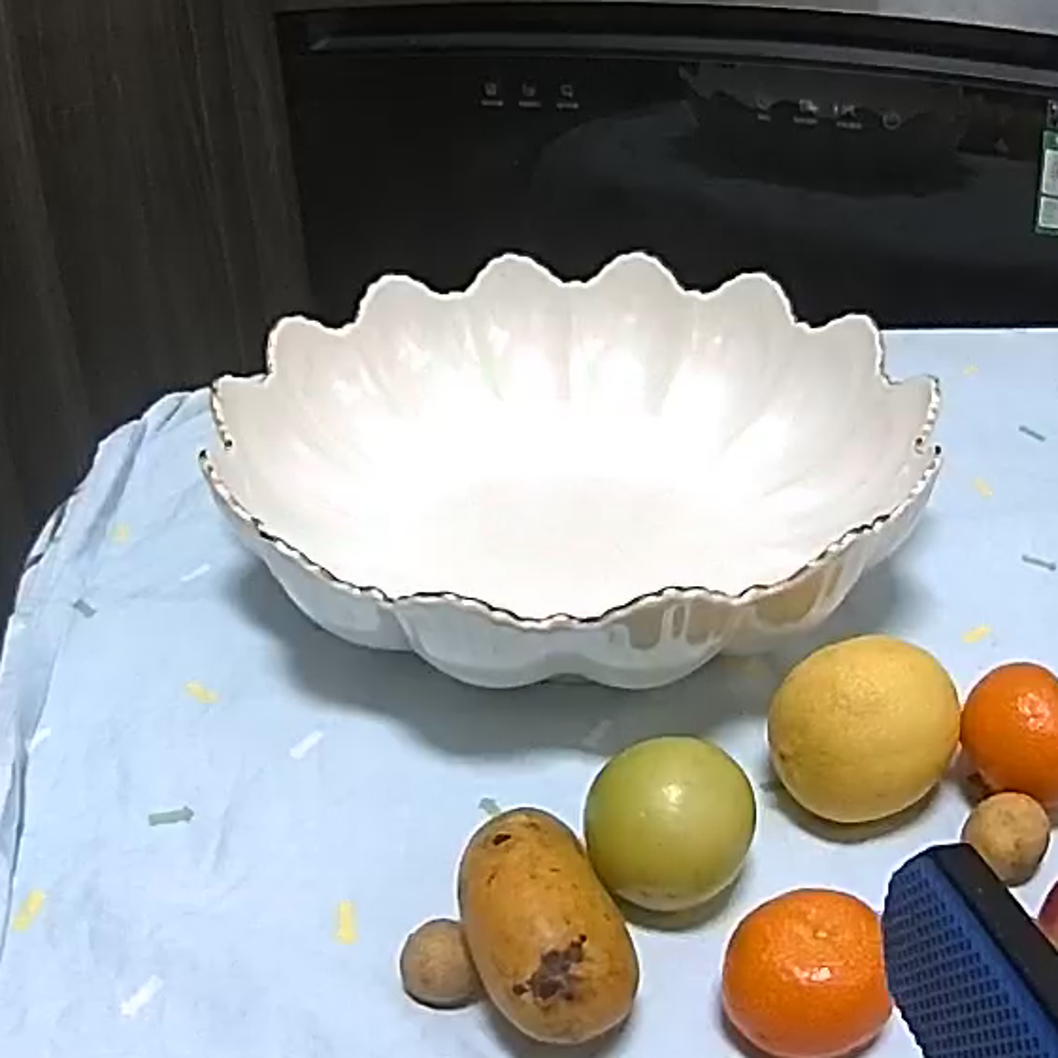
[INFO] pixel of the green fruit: <668, 821>
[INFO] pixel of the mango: <545, 925>
